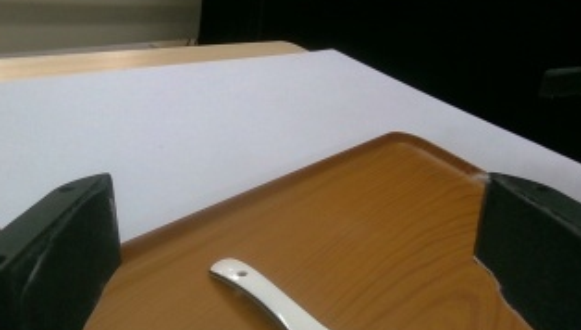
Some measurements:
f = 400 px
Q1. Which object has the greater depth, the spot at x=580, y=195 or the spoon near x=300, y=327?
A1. The spot at x=580, y=195, I'd say.

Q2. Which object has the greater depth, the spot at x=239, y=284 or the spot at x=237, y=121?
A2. The spot at x=237, y=121, I'd say.

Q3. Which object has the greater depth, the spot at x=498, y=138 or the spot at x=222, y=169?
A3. The spot at x=498, y=138, I'd say.

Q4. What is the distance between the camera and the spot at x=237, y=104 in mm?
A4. It's 416 mm away.

